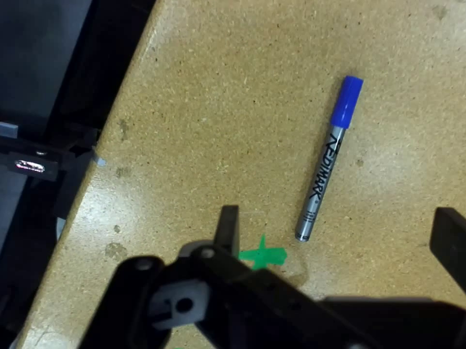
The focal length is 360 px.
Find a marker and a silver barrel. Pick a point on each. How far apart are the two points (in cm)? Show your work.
Marker: at (352, 84), depth ~ 32.6 cm
Silver barrel: at (337, 131), depth ~ 33.6 cm
Difference in the image plane ~ 4.4 cm
Depth difference = 33.6 - 32.6 = 1.0 cm
Total distance = sqrt(difference in the image plane**2 + depth difference**2) = sqrt(4.4**2 + 1.0**2) = 4.5 cm
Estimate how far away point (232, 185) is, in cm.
34.9
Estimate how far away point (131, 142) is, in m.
0.32
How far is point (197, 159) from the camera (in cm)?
33.5
